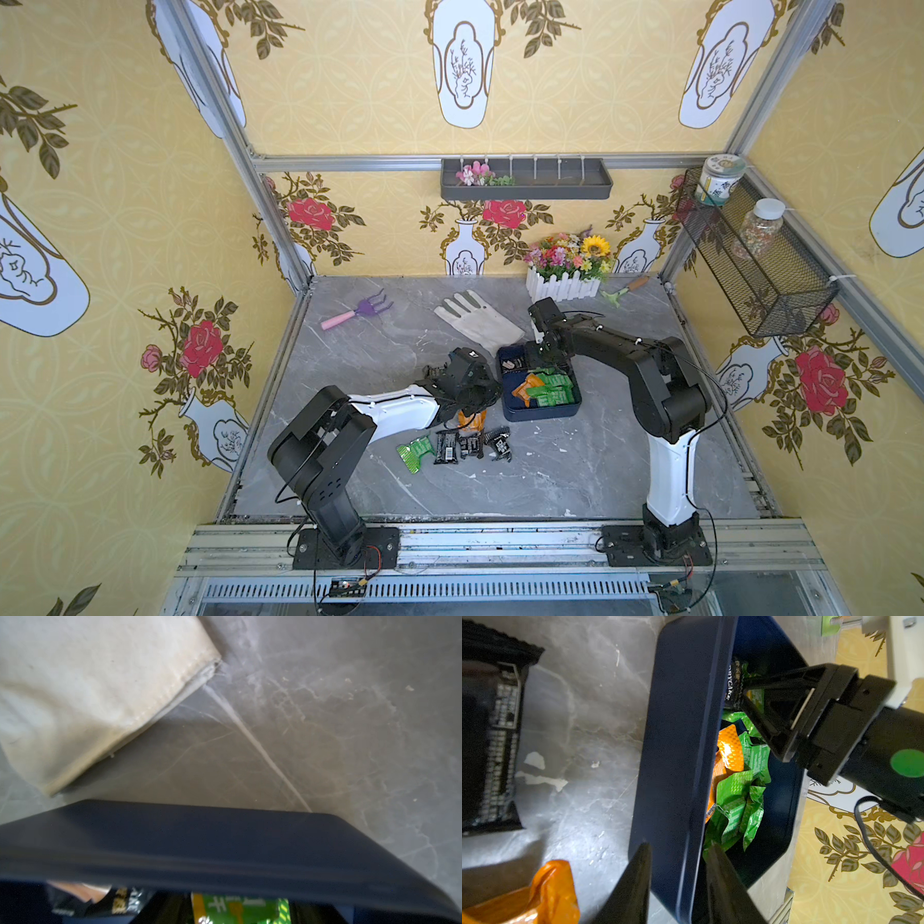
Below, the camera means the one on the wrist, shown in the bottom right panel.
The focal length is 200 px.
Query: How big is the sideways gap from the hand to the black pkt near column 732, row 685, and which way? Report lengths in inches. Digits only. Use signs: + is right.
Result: +1.9
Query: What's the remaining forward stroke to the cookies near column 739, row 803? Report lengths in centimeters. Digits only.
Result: 8.7
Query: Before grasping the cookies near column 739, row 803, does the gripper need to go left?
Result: no
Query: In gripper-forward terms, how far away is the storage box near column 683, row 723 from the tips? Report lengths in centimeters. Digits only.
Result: 4.5
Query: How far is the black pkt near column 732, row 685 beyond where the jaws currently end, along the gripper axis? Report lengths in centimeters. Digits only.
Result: 11.3
